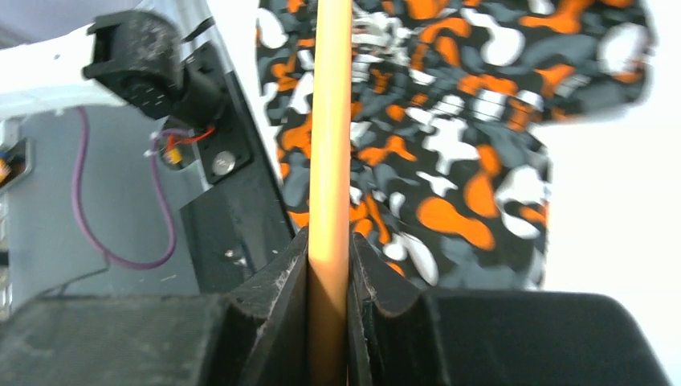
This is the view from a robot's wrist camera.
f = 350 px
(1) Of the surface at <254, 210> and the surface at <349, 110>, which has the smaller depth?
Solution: the surface at <349, 110>
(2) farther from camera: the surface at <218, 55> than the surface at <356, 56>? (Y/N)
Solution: Y
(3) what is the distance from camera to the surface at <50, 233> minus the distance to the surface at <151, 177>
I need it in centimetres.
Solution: 7 cm
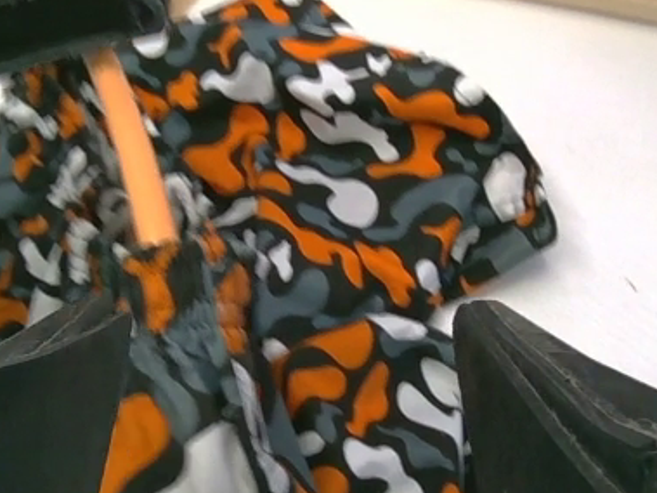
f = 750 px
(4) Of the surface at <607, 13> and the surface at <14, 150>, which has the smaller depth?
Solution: the surface at <14, 150>
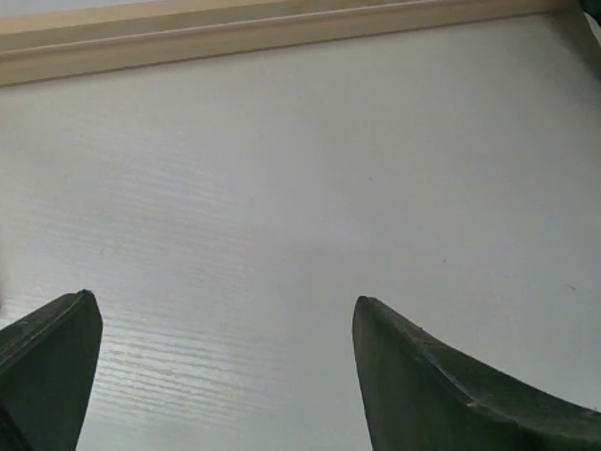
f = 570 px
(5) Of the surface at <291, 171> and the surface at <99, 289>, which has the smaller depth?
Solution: the surface at <99, 289>
